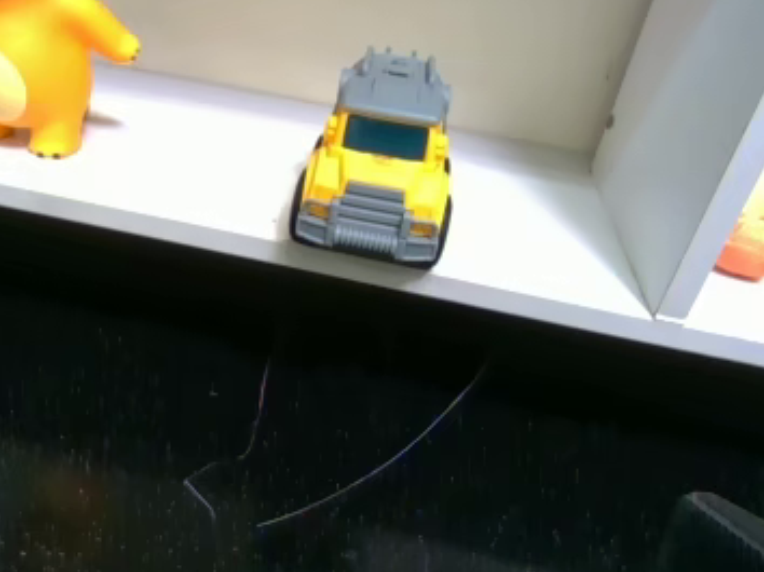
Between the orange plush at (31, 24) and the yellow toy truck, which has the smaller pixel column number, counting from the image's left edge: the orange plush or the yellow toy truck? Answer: the orange plush
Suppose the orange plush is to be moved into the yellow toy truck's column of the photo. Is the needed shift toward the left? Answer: no
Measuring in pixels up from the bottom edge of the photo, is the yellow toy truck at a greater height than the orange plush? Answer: no
